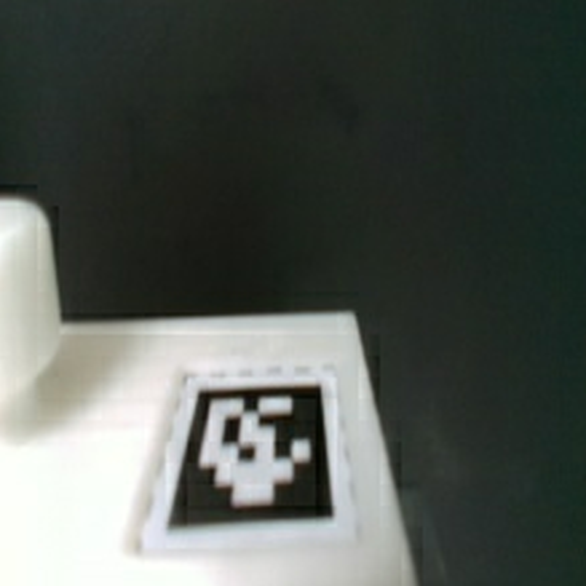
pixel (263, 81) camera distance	5 inches.
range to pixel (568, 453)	6 inches.
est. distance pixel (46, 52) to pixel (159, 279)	2 inches.
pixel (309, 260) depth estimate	5 inches.
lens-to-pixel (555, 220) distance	6 inches.
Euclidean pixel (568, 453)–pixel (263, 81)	5 inches.
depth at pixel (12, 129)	5 inches.
